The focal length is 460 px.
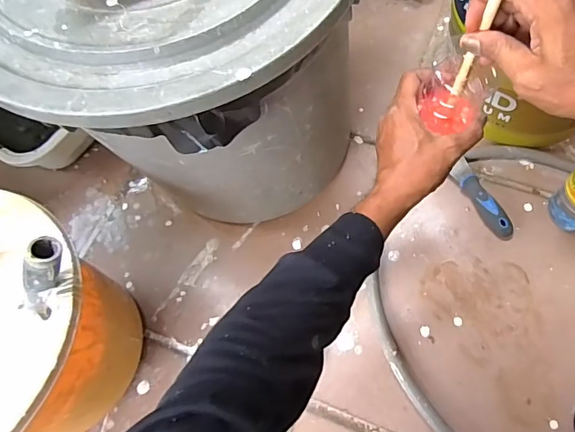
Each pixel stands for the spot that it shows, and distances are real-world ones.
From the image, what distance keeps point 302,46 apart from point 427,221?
416 mm

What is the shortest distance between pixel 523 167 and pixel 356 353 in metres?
0.394

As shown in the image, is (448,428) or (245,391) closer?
(245,391)

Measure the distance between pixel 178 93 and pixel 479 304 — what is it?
1.675ft

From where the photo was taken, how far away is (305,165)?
2.059 ft

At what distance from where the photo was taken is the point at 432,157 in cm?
42.4

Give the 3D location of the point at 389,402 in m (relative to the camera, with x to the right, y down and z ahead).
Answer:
(0.143, 0.246, 0.642)

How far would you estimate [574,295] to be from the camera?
0.627 metres

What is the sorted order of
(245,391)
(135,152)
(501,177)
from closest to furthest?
(245,391)
(135,152)
(501,177)

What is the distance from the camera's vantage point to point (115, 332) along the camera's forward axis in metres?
0.632

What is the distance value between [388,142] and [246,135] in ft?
0.491

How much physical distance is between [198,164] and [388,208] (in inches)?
9.26

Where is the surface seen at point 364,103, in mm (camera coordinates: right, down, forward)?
(142, -204, 802)

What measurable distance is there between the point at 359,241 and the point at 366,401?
0.338m

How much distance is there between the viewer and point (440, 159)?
0.424 metres

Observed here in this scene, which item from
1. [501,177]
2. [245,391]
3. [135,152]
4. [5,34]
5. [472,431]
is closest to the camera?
[245,391]

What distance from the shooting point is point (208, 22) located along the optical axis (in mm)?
384

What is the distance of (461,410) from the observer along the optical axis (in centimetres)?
61.3

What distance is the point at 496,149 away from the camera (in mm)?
702

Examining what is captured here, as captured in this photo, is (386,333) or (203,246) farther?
(203,246)

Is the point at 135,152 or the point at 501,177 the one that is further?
the point at 501,177

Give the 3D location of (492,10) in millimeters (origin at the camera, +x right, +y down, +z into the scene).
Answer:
(147, -147, 296)

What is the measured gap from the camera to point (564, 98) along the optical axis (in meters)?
0.275
